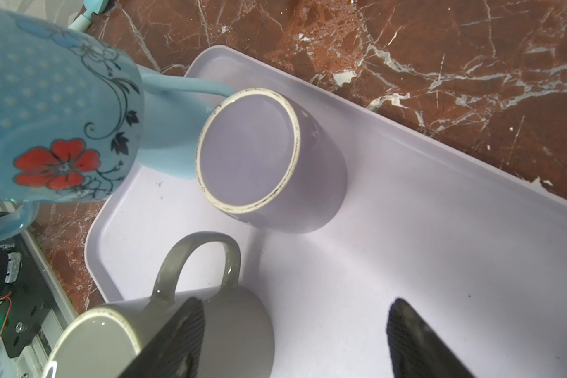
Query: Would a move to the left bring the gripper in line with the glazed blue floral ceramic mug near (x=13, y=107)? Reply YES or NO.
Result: YES
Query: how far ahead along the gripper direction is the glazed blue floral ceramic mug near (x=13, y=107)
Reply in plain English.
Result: 4.9 cm ahead.
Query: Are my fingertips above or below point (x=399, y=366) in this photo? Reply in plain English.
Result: The fingertips appear above point (x=399, y=366) in the photo.
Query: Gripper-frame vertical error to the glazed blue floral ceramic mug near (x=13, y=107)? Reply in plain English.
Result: It's 5.1 cm up.
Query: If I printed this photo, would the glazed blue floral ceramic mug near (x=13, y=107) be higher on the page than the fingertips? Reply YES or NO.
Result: YES.
